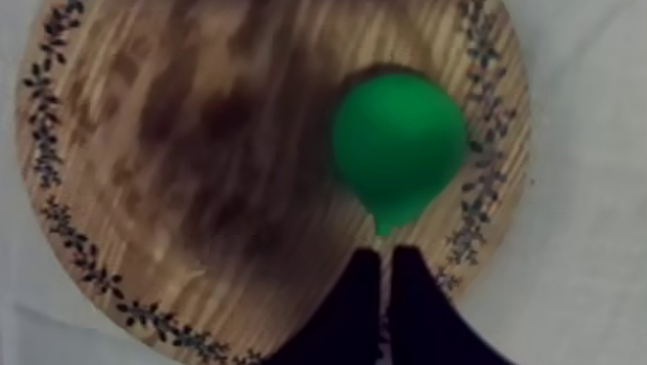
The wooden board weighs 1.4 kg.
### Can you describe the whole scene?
A smooth, rounded green object with a narrow tip lies on a round wooden board decorated with a dark leafy pattern around its rim. The board rests on a pale cloth-like surface, and two dark gripper jaws reach in from the bottom. The image is somewhat blurry, and a shadow falls across the board.

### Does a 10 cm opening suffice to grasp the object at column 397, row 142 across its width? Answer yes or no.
yes

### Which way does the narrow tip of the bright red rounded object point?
The rounded object is green, not red, and its narrow tip points down toward the bottom of the picture.

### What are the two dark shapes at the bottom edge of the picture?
Gripper jaws

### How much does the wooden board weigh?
The wooden board weighs 1.4 kg.

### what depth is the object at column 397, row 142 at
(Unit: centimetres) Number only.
24.6

